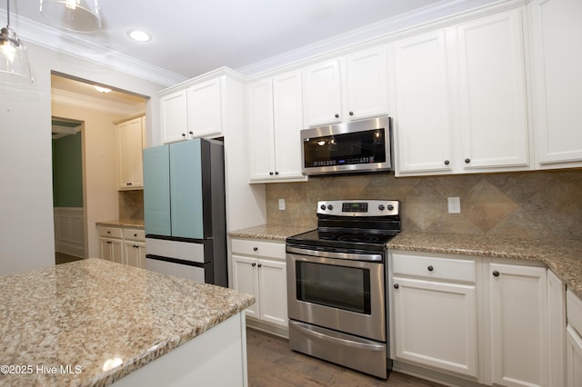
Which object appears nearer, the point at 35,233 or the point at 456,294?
the point at 456,294

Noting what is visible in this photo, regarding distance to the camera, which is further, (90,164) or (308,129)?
(90,164)

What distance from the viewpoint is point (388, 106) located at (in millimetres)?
2104

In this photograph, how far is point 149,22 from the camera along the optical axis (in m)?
2.22

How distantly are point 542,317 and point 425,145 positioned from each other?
1181 millimetres

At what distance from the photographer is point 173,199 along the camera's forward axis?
8.61 feet

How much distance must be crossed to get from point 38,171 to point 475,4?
3.65m

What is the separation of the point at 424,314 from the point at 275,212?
1.74m

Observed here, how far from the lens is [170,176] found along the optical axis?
104 inches

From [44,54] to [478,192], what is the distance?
3.64 m

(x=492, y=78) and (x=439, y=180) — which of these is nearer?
(x=492, y=78)

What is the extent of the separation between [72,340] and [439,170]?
2091 millimetres

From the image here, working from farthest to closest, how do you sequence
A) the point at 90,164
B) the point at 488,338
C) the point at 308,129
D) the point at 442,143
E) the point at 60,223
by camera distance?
the point at 60,223 > the point at 90,164 > the point at 308,129 > the point at 442,143 > the point at 488,338

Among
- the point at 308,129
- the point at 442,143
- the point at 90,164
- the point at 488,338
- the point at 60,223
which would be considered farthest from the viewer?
the point at 60,223

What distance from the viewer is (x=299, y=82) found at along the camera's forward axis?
2.50m

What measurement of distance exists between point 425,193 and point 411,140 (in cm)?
49

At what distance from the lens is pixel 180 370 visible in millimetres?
746

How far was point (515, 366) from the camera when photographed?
155 centimetres

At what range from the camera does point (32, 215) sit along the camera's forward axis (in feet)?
7.30

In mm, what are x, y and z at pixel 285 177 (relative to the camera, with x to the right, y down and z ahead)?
(-56, -150, 2623)

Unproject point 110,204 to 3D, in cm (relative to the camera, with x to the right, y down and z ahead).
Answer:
(-280, 18, 432)

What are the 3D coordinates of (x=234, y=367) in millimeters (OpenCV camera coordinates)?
(-185, 566, 906)

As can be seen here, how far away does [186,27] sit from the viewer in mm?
2312
